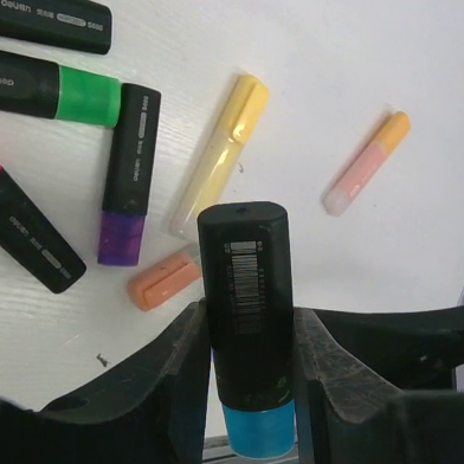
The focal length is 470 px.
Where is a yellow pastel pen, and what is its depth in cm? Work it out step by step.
Pixel: (250, 97)
Opposite edges: (182, 237), (258, 79)
Size in the image = √((258 − 182)² + (237 − 79)²) = 175 px
True size ≈ 11.6 cm
Distance from the camera = focal length × true size / size in the image = 470 × 11.6 / 175 = 31.2 cm
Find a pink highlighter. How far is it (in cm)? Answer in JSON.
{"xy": [394, 128], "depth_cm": 42.0}
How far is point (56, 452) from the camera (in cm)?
4.2
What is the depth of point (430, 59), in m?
0.455
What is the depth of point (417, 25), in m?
0.426
